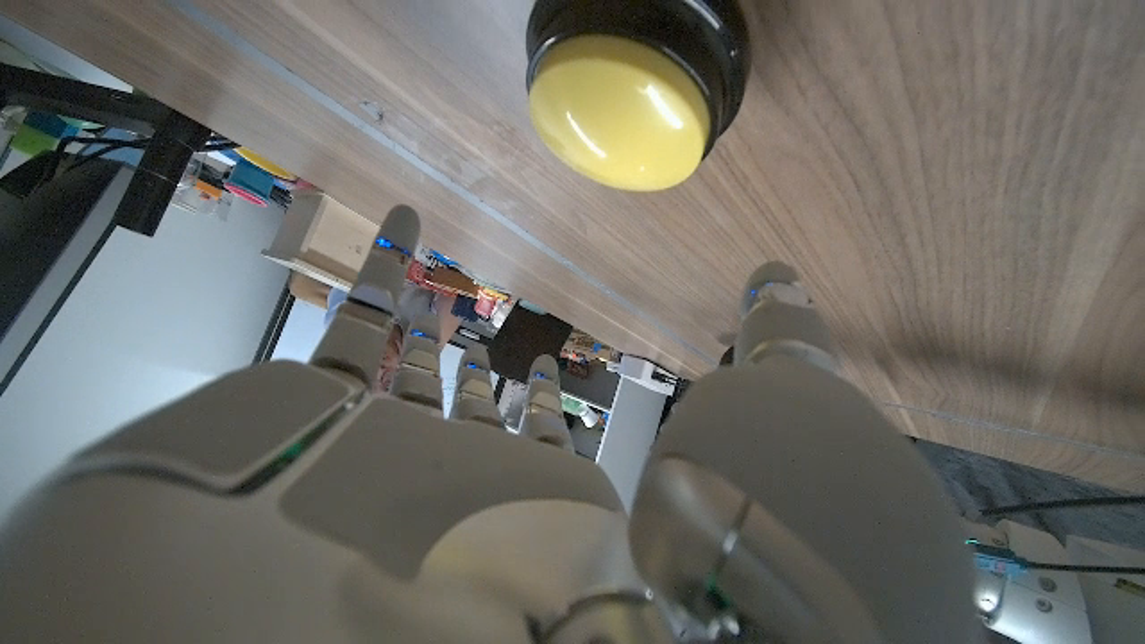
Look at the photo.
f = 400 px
[request] Does the yellow button at pixel [618, 108] stretch wider than 100 millimetres?
a. Yes b. No
[reply] b.
